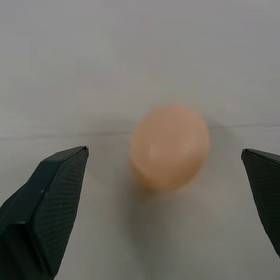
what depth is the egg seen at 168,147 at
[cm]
11.4 centimeters.
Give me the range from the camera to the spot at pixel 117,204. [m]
It's about 0.110 meters away.
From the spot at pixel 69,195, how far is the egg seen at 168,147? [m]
I'd say 0.055 meters.
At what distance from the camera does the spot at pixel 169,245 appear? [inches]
It's roughly 3.9 inches from the lens.
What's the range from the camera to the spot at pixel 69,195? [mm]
Its depth is about 77 millimeters.
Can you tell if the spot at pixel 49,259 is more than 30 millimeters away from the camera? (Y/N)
Y.
